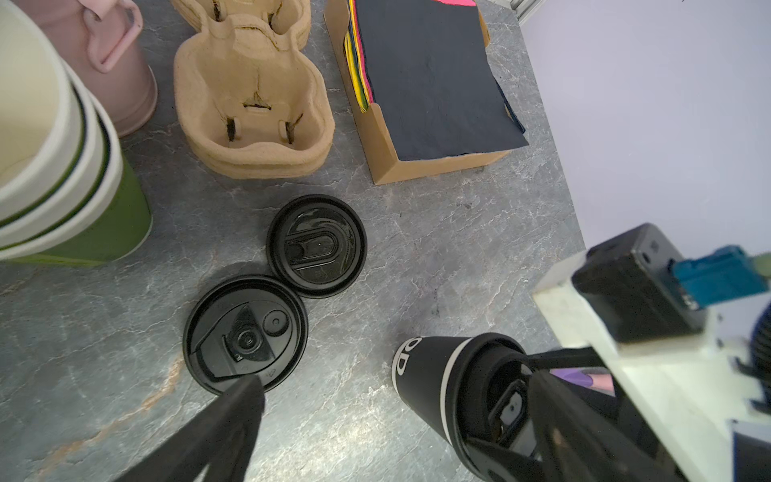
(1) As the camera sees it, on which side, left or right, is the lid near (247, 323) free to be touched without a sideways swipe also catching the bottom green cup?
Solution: right
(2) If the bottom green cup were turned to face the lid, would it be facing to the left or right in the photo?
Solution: right
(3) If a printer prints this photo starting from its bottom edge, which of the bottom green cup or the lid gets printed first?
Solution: the lid
